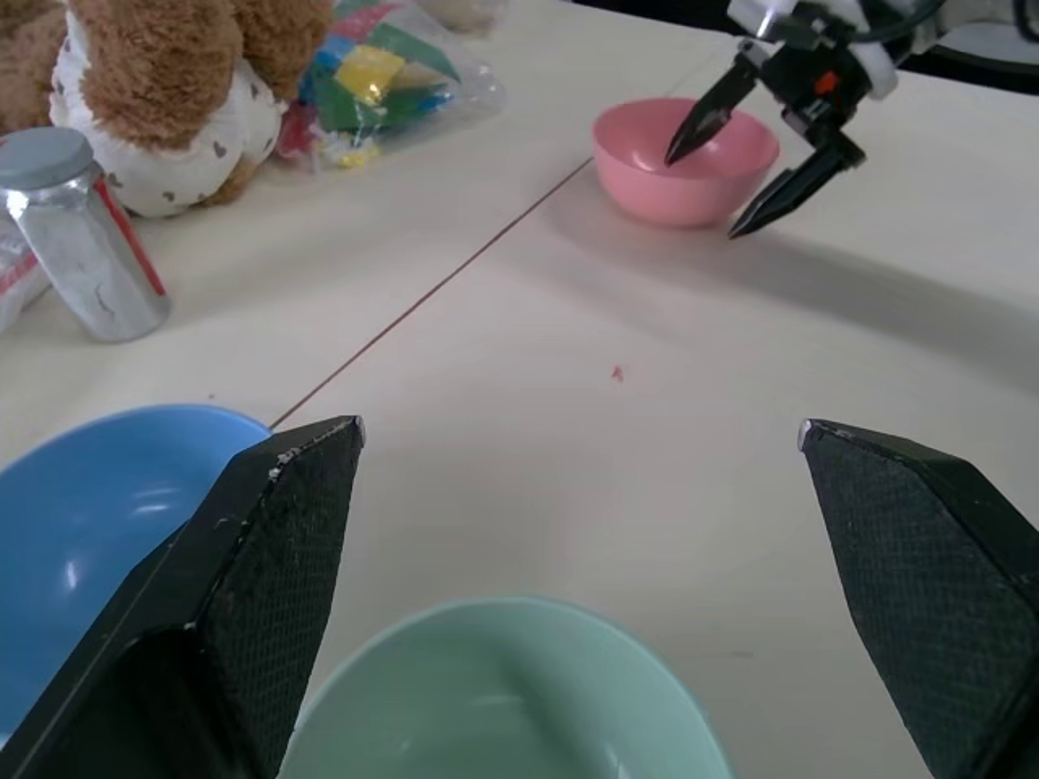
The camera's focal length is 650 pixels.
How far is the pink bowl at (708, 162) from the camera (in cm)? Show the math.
Actual size ≈ 10.6 cm
Edges: (596, 162), (773, 162)
Size in the image = 773 - 596 = 177 px
Depth = focal length × actual size / size in the image = 650 × 10.6 / 177 = 38.9 cm
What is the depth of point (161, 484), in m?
0.255
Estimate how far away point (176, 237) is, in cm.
40.7
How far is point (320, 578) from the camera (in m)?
0.082
